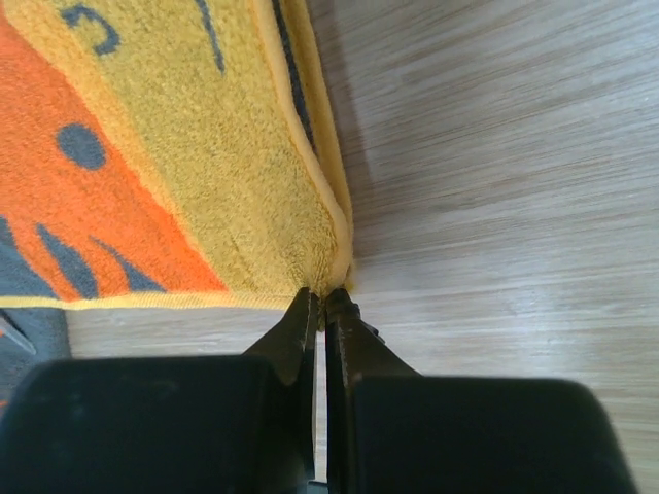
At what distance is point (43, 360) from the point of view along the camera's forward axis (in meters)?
0.28

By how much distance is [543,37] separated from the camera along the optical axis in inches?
3.43

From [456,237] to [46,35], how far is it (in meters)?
0.14

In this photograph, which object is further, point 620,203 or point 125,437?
point 620,203

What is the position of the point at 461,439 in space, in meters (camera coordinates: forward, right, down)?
(0.031, 0.010, 0.015)

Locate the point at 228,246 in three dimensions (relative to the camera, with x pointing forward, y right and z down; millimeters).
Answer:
(153, -39, 0)

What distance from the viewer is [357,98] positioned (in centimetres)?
10.8

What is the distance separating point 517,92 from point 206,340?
7.43 inches

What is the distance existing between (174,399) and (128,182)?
135 mm

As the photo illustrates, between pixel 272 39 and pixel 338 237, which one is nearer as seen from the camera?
pixel 272 39

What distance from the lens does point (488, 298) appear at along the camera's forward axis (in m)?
0.14

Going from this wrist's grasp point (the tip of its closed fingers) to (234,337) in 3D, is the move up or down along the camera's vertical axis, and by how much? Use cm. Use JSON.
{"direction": "down", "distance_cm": 2.9}

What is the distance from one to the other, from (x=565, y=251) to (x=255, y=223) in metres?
0.10

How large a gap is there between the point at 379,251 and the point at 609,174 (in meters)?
0.07

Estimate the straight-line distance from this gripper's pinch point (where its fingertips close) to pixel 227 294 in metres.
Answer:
0.05

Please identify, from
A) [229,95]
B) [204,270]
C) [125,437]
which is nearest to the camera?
[125,437]

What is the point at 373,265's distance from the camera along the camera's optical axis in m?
0.15

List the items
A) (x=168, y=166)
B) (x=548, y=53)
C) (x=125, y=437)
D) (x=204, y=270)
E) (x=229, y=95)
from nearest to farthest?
(x=125, y=437)
(x=548, y=53)
(x=229, y=95)
(x=168, y=166)
(x=204, y=270)

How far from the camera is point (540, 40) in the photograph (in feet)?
0.29

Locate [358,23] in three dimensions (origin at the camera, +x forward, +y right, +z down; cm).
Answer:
(9.7, 0.7, -5.4)

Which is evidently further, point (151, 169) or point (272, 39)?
point (151, 169)

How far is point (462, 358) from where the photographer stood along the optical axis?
0.538 ft

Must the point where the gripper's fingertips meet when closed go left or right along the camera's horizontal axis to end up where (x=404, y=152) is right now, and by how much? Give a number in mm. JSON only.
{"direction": "right", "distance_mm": 24}

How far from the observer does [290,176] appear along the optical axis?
0.415 feet

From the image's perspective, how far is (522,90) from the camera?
3.74 inches

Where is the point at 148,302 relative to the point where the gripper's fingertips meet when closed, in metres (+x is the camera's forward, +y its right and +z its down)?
(0.041, -0.084, 0.008)
